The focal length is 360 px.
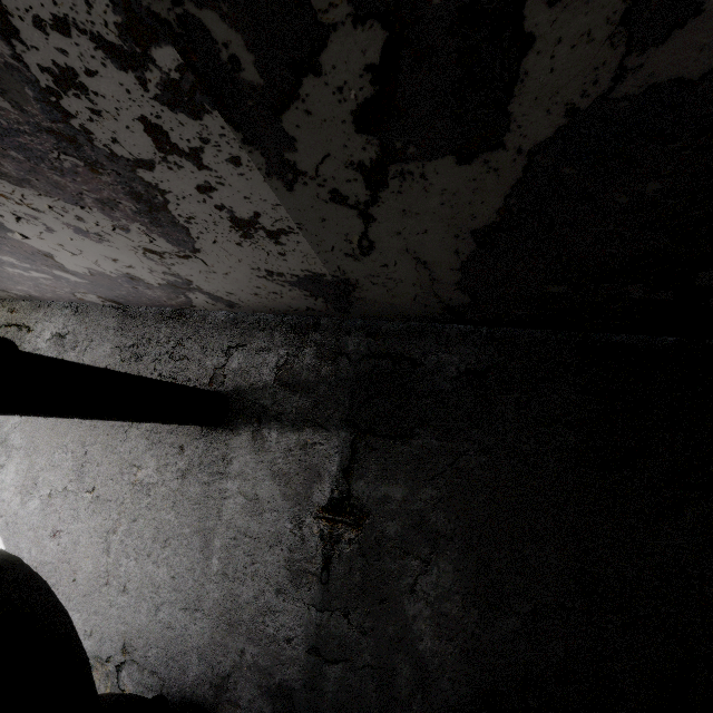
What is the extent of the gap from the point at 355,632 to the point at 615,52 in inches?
240

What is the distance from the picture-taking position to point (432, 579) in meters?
4.73

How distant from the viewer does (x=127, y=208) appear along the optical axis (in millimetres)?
3379

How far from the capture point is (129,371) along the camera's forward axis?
6621 mm

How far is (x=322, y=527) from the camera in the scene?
5203mm

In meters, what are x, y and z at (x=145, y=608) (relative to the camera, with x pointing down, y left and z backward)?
(3.93, 3.28, -5.55)

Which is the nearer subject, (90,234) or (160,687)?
(90,234)

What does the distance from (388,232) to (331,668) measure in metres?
5.56

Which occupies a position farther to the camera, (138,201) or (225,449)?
(225,449)

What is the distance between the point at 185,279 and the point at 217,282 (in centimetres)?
48

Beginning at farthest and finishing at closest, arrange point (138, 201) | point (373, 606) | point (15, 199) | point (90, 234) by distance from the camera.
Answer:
point (373, 606)
point (90, 234)
point (15, 199)
point (138, 201)

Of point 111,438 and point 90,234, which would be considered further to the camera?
point 111,438

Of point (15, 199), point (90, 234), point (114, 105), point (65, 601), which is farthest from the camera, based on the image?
point (65, 601)

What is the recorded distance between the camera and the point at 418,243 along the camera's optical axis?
3279 mm

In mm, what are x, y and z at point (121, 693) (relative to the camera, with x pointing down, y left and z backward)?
(4619, 3215, -4887)

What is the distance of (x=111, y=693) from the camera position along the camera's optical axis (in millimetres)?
4855

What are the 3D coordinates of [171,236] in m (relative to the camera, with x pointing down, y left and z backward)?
(-1.29, 1.99, -3.83)

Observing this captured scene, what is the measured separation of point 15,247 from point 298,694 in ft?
23.3

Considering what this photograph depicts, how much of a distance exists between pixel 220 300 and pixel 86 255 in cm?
179

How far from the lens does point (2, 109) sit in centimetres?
235

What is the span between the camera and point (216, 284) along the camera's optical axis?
511 cm

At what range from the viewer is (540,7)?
1.42 meters

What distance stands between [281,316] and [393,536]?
3848 millimetres
